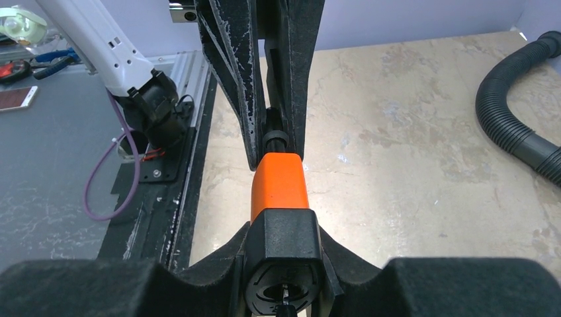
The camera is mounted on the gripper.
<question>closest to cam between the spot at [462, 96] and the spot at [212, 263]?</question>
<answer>the spot at [212, 263]</answer>
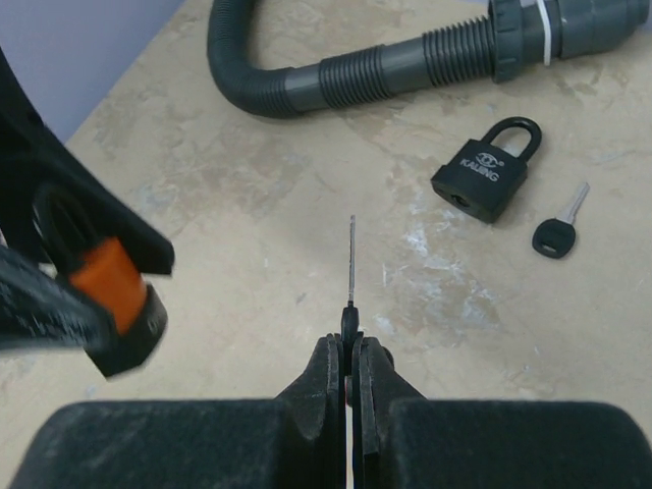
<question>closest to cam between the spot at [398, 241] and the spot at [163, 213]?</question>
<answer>the spot at [398, 241]</answer>
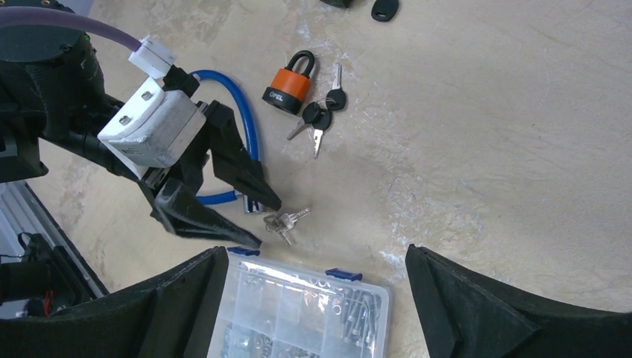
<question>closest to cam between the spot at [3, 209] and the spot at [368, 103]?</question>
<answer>the spot at [368, 103]</answer>
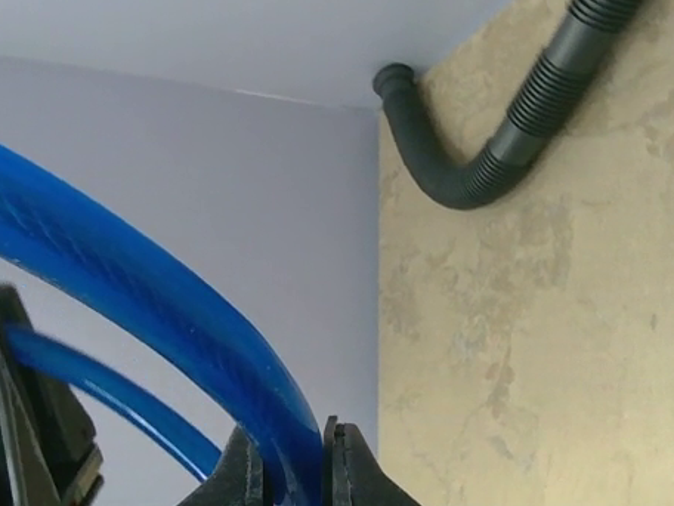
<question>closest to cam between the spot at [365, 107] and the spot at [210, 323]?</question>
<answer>the spot at [210, 323]</answer>
